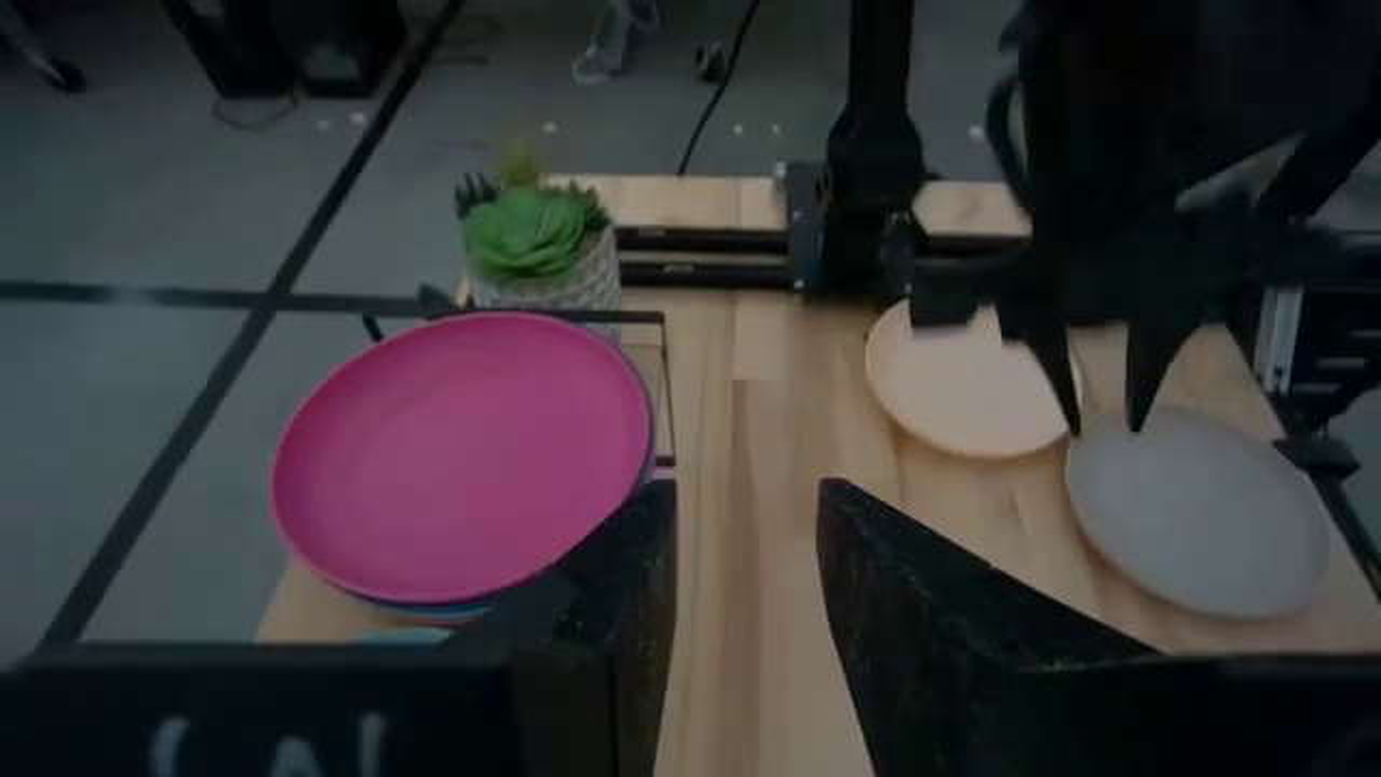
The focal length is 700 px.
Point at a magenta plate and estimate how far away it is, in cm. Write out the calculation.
Location: (467, 452)
Edges: (295, 556), (624, 358)
Size in pixels = √((624 - 295)² + (556 - 358)²) = 384 px
True size ≈ 19.3 cm
Depth = focal length × true size / size in pixels = 700 × 19.3 / 384 = 35.2 cm
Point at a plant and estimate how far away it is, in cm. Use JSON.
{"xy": [529, 227], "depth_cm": 53.4}
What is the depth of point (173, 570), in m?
1.397
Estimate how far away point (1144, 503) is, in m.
0.558
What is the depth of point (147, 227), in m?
2.048
